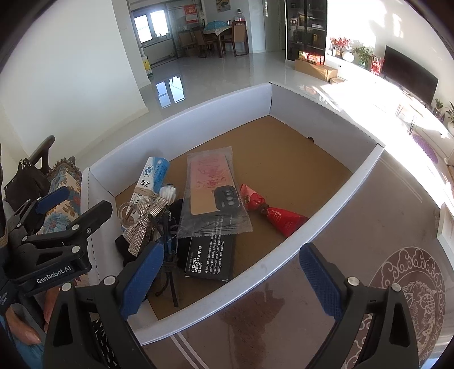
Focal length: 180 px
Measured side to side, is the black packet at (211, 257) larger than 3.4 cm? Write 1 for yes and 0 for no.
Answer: 1
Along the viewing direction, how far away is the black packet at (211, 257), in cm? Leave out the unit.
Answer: 22.1
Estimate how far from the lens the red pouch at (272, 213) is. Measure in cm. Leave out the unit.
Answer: 26.6
